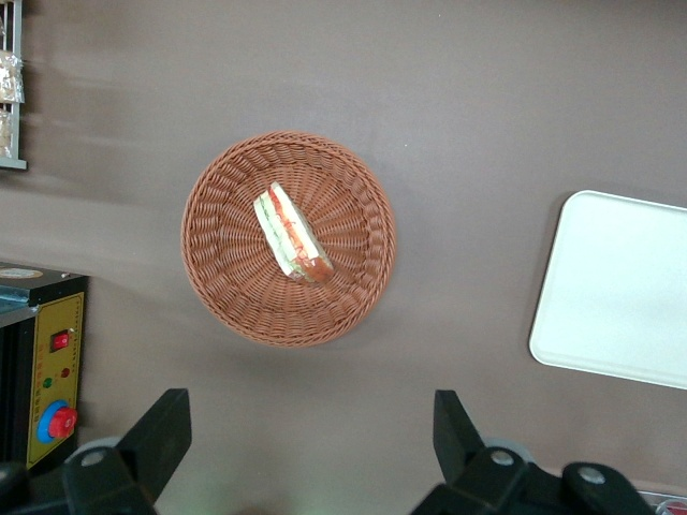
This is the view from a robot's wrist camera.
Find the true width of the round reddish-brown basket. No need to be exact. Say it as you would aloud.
Twenty-nine centimetres
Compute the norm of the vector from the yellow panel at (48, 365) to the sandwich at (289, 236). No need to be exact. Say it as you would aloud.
Thirty-eight centimetres
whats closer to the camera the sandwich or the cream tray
The sandwich
